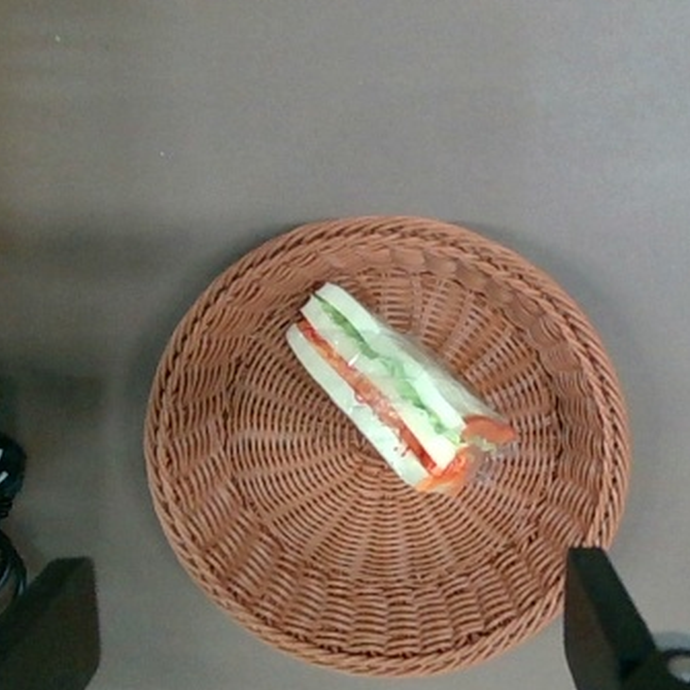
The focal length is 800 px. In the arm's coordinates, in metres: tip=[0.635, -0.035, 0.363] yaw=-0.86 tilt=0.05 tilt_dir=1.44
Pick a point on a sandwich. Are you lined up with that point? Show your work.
Sandwich: at (394, 390)
Spot straight below the gripper: (439, 307)
Gap right in the image ≈ -0.022 m
Gap up in the image ≈ -0.033 m
Image right, in the arm's axes = (cos(yaw), sin(yaw)) = (cos(-0.86), sin(-0.86)) = (0.652, -0.758)
Image up, in the arm's axes = (-sin(yaw), cos(yaw)) = (0.758, 0.652)
Move = gap right * image right + gap up * image up = -0.022 * (0.652, -0.758) + (-0.033) * (0.758, 0.652) = (-0.039, -0.005) m
New position = tip + move = (0.635, -0.035) + (-0.039, -0.005) = (0.596, -0.040) m
Distance to move = sqrt((-0.039)^2 + (-0.005)^2) = 0.039 m
Lined up (within 0.02 m)? 0.039 >= 0.02, so no
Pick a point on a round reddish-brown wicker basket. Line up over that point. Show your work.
Round reddish-brown wicker basket: at (250, 509)
Spot straight below the gripper: (439, 307)
Gap right in the image ≈ -0.128 m
Gap up in the image ≈ -0.138 m
Image right, in the arm's axes = (cos(yaw), sin(yaw)) = (cos(-0.86), sin(-0.86)) = (0.652, -0.758)
Image up, in the arm's axes = (-sin(yaw), cos(yaw)) = (0.758, 0.652)
Move = gap right * image right + gap up * image up = -0.128 * (0.652, -0.758) + (-0.138) * (0.758, 0.652) = (-0.188, 0.007) m
New position = tip + move = (0.635, -0.035) + (-0.188, 0.007) = (0.447, -0.028) m
Distance to move = sqrt((-0.188)^2 + 0.007^2) = 0.188 m
Lined up already (within 0.02 m)? 0.188 >= 0.02, so no
